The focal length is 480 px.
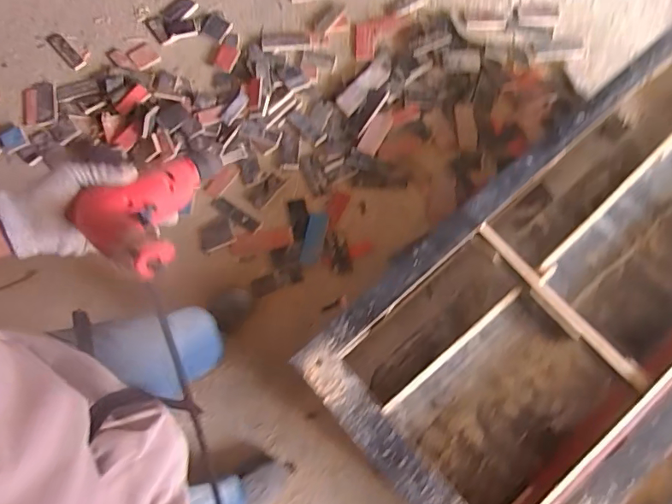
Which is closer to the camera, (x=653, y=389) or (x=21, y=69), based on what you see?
(x=653, y=389)

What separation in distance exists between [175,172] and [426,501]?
2.740ft

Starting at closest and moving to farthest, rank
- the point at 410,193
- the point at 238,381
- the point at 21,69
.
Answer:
1. the point at 238,381
2. the point at 410,193
3. the point at 21,69

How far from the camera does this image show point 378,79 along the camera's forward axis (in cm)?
179.4

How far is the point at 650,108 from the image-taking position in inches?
65.21

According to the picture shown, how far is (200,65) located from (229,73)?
11.8cm

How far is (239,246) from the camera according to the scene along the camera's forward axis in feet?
5.421

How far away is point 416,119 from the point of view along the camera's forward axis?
68.51 inches

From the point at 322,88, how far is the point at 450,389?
1.190 meters

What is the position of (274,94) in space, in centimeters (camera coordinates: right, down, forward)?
(-22.9, -58.2, 176.5)

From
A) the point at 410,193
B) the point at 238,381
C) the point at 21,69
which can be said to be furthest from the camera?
the point at 21,69

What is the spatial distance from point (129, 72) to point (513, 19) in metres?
1.502

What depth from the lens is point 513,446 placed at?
3.893 ft

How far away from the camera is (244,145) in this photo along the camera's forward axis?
174.9 centimetres

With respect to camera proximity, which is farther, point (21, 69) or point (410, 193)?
point (21, 69)

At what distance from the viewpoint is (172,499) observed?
0.529 metres

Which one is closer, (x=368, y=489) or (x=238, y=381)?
(x=368, y=489)

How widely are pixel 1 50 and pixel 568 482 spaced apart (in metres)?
2.388

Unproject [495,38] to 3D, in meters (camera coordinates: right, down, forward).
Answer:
(0.630, -0.846, 1.890)

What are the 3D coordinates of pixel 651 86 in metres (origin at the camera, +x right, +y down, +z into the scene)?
(1.070, -0.561, 1.621)

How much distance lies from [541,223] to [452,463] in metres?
0.696

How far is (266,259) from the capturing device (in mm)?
1638

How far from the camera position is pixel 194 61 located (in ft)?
6.045
